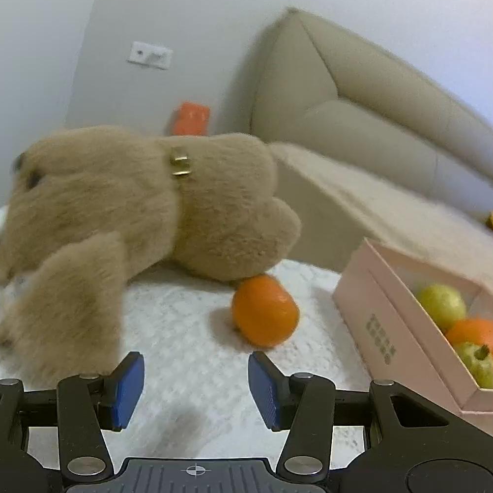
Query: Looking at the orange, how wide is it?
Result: Best guess: 1.7 inches.
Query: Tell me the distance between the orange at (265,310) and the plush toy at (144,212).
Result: Around 3.8 inches, point to point.
